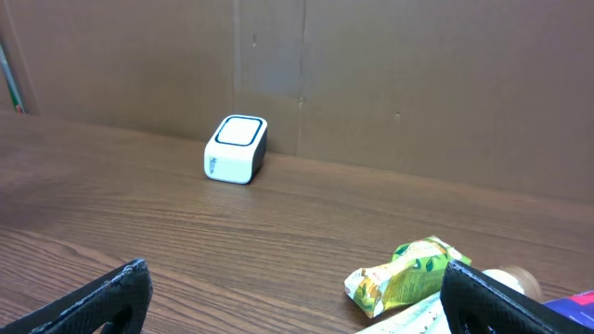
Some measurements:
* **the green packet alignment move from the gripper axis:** 9.2 cm to the right and 15.4 cm down
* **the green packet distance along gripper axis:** 14.3 cm
